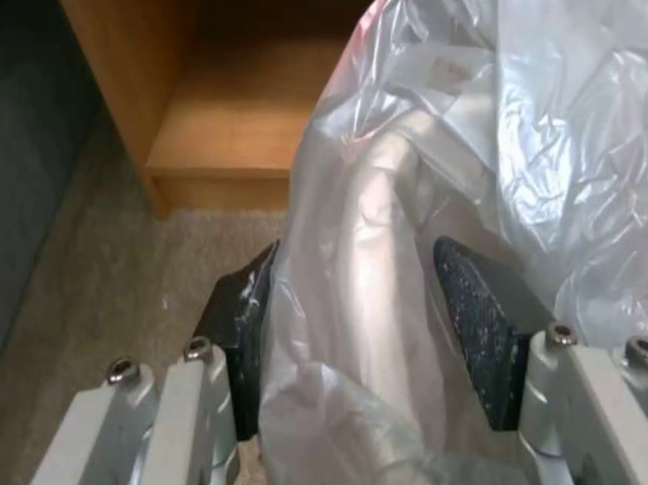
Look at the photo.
Query: Given the point at (139, 230) and the point at (3, 480), return the one farther from the camera.
Result: the point at (139, 230)
Query: How much extra distance from the camera does the point at (186, 151) have compared with the point at (110, 439), in m?
Result: 0.354 m
Query: So which is further, the point at (34, 433) or the point at (152, 218)?
Result: the point at (152, 218)
